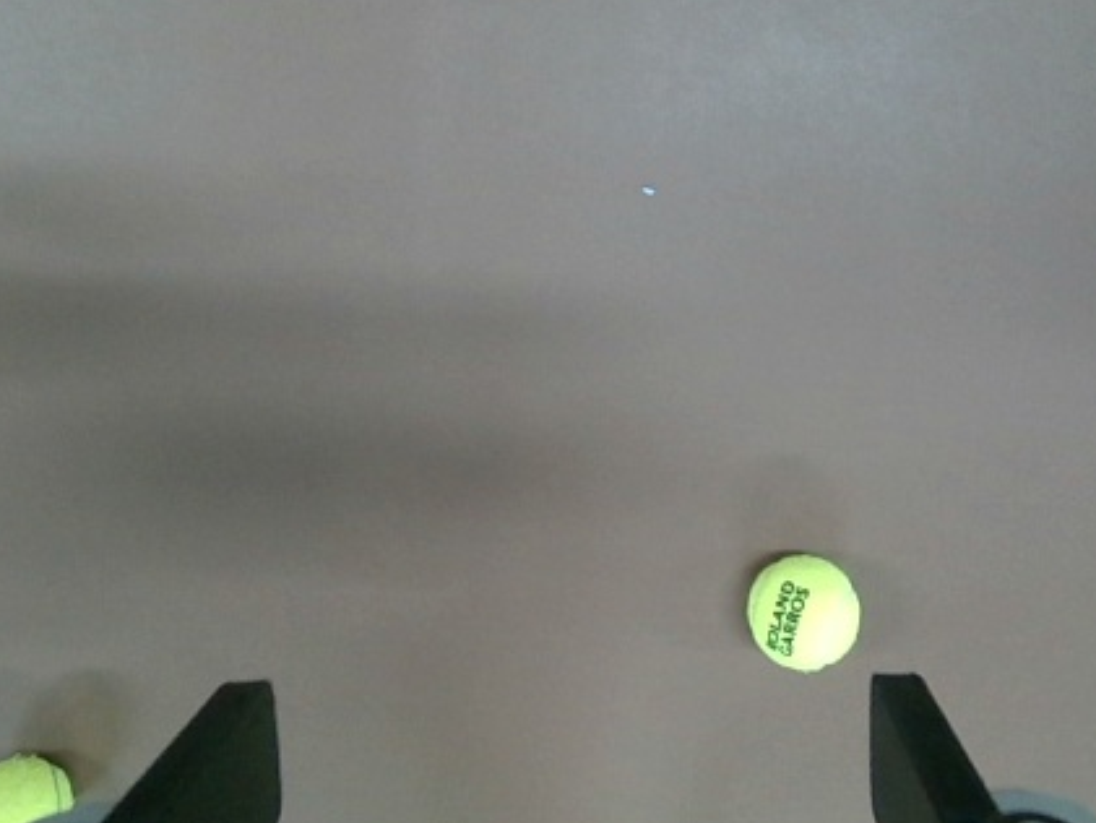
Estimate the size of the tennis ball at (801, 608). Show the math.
Real size ~ 6.9 cm
Opposite edges: (778, 560), (830, 665)
Size in pixels = sqrt((830 - 778)**2 + (665 - 560)**2) = 117 px
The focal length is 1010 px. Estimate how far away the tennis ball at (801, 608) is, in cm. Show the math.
Distance from the camera = focal length * real size / size in pixels = 1010 * 6.9 / 117 = 59.6 cm
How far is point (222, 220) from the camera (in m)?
0.614
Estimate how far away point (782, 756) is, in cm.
67.5
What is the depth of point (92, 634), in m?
0.656
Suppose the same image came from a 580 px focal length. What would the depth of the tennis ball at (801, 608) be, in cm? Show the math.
Distance from the camera = focal length * real size / size in pixels = 580 * 6.9 / 117 = 34.2 cm
